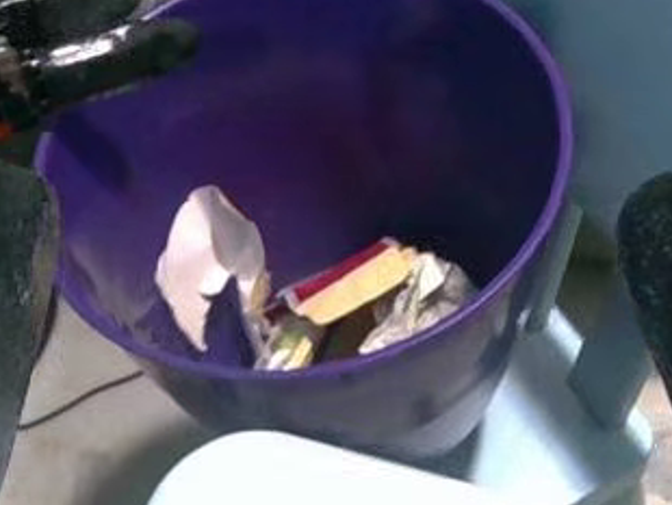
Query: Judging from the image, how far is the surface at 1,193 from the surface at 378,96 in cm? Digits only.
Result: 50.1
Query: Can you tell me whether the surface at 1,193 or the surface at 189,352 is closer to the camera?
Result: surface at 1,193
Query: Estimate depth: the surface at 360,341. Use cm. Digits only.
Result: 60.7
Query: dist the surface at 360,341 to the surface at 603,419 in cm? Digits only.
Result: 18.5
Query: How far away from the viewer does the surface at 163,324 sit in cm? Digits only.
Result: 58.1
